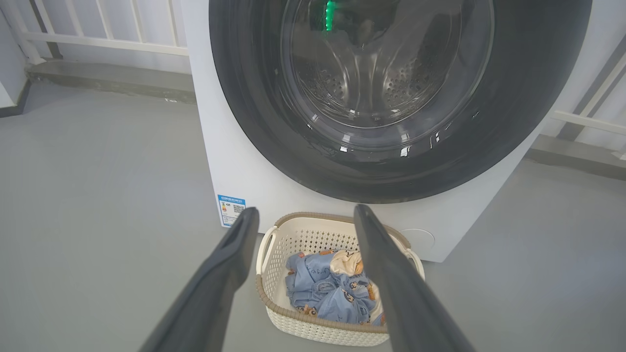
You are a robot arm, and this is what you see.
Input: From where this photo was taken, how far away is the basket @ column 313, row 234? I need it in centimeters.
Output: ~55.4 cm
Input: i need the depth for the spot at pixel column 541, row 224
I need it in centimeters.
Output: ~78.7 cm
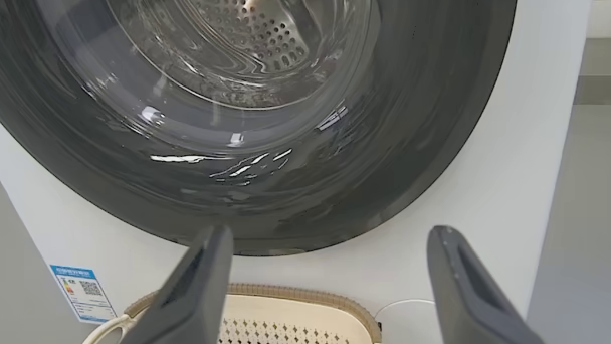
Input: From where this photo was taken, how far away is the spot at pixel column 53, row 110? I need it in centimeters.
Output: ~44.9 cm
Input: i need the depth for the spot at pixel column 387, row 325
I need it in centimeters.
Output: ~55.0 cm
